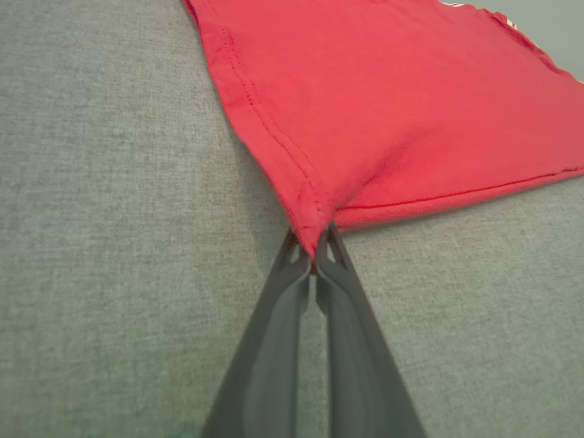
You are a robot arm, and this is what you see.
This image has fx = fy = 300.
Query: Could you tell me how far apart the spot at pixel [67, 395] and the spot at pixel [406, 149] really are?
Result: ~16.3 cm
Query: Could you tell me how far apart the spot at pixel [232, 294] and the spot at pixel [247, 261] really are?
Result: ~1.2 cm
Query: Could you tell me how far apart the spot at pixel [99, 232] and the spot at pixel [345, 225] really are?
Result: ~8.6 cm
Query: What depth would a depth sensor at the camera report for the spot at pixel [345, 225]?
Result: ~12.0 cm
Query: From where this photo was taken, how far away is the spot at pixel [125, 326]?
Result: ~8.7 cm
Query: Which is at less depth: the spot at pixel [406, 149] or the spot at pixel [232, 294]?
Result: The spot at pixel [232, 294]
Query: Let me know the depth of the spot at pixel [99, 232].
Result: ~9.5 cm
